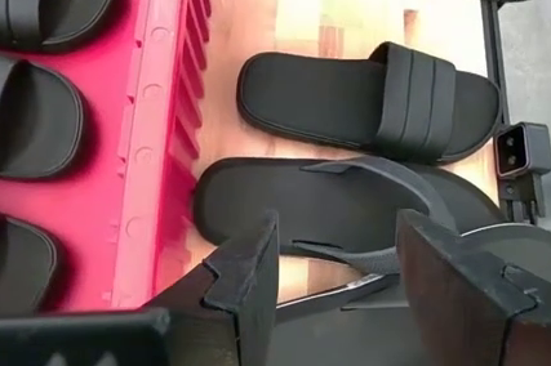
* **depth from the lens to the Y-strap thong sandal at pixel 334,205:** 38.0 centimetres
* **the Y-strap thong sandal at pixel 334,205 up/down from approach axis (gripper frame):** 12.0 centimetres down
